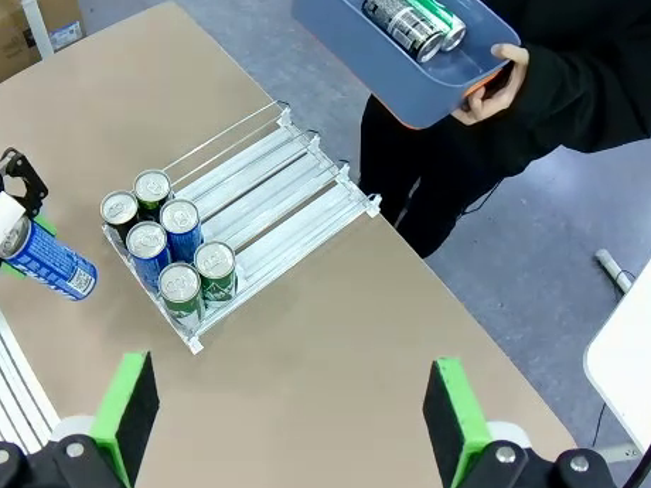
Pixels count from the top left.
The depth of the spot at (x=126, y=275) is 28.9in.
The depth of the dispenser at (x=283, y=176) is 33.2in.
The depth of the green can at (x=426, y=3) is 24.3in.
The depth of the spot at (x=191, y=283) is 23.6in.
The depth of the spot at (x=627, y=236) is 81.9in.
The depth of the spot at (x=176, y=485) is 24.4in.
